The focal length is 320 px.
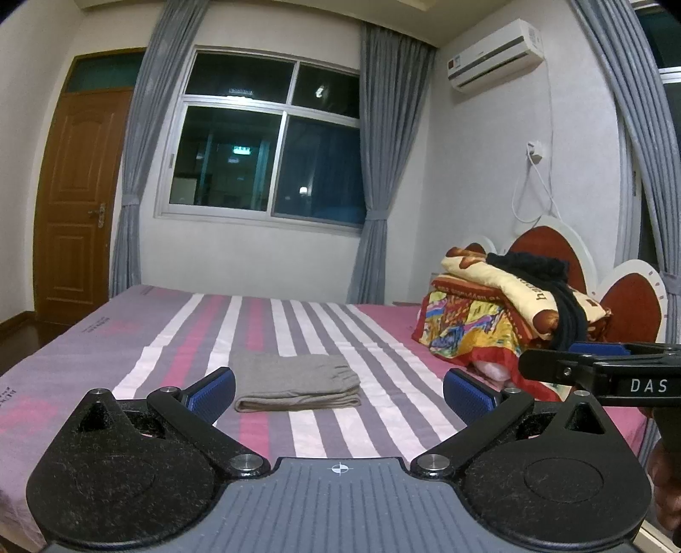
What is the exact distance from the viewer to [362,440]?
60.5cm

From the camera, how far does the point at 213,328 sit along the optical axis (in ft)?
3.542

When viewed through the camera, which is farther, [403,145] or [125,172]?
[403,145]

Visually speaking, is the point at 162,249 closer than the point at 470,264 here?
No

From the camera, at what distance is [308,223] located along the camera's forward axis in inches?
93.65

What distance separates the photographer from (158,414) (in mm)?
76

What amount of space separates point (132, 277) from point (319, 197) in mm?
1525

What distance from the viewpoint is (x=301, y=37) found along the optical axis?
6.496ft

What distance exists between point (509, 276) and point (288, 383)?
0.793 meters

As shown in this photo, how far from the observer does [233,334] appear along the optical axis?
1.057m

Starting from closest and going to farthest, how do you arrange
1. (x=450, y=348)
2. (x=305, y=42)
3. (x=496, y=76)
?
(x=450, y=348) → (x=496, y=76) → (x=305, y=42)

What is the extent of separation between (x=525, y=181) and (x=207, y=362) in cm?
174.2

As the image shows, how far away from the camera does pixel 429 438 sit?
0.613 meters

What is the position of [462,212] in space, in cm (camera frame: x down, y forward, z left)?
(-56.7, 204.5, -83.3)

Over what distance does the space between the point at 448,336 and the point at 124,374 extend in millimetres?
1064

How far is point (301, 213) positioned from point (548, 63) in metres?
2.031

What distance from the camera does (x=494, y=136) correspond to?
5.550ft

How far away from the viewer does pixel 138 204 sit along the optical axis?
1.839 metres

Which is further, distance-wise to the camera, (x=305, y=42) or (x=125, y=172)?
(x=305, y=42)

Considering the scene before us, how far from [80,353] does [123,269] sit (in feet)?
4.762

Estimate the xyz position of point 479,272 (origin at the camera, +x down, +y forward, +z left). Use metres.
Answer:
(-0.084, 1.094, -0.506)

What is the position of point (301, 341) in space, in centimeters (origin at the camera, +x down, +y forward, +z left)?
(16.1, 110.5, 13.8)

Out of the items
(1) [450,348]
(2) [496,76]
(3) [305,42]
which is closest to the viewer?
(1) [450,348]
